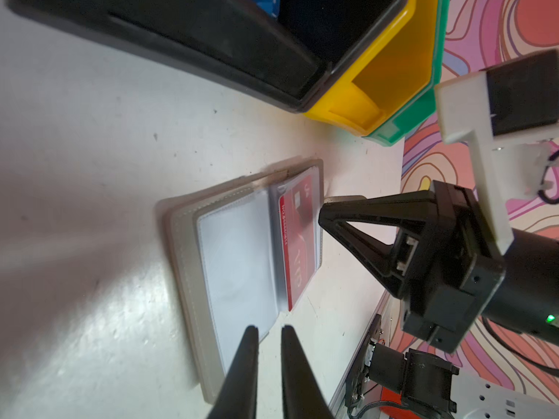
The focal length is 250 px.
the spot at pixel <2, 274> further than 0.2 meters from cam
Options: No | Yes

No

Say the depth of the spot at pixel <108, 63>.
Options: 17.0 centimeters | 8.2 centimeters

8.2 centimeters

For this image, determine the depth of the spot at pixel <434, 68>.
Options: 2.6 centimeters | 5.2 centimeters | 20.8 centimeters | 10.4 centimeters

20.8 centimeters

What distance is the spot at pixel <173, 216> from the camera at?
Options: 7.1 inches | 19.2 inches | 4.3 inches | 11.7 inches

4.3 inches

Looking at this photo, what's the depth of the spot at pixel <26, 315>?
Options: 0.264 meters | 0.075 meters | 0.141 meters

0.075 meters

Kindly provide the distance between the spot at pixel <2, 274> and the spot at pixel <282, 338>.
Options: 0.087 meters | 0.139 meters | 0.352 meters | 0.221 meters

0.087 meters

